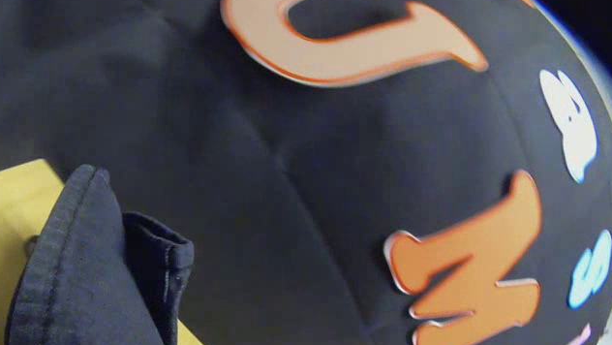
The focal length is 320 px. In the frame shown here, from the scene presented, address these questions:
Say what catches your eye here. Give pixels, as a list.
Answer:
- jeans (92,308)

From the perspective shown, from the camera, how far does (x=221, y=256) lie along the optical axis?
0.48m

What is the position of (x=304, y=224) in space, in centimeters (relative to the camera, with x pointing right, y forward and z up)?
(-0.1, 46.7, -8.8)

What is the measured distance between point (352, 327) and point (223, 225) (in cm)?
33.3

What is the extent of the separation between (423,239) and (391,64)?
0.30 meters

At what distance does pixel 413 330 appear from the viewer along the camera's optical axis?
1.756ft

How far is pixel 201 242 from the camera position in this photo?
474mm

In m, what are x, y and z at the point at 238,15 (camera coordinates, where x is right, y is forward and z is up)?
(-0.068, 0.400, 0.267)

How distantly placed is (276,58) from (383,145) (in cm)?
20.1

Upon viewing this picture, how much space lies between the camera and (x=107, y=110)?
436 millimetres

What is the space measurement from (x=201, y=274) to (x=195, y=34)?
454 millimetres

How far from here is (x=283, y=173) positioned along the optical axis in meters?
0.45

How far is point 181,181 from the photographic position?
45.4 cm

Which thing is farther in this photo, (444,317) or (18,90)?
(444,317)

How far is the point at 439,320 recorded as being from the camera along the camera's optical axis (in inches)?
20.63

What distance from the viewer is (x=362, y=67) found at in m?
0.43
